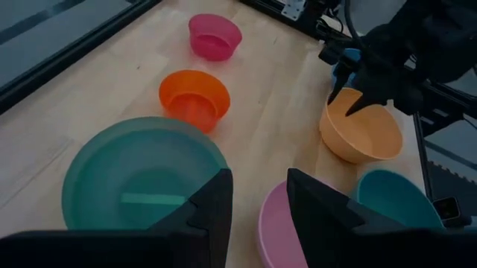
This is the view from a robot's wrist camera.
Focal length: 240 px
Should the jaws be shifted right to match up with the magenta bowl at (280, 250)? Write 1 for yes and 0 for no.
1

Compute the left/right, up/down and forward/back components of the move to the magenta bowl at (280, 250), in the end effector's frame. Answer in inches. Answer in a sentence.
You'd move 1.9in to the right, 8.6in down and 6.8in forward.

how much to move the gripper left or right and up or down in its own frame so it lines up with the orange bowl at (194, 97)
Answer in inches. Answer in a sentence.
The alignment correction needed for the orange bowl at (194, 97) in gripper coordinates is 3.8in to the left and 1.2in down.

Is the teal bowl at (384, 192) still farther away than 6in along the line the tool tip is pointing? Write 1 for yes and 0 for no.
1

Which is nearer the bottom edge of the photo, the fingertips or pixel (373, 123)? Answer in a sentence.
The fingertips are closer to the bottom edge than pixel (373, 123).

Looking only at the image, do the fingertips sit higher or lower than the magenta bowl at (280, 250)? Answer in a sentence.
The fingertips are higher in the image.

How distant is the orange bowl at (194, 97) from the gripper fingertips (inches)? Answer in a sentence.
The gap is 14.5in.

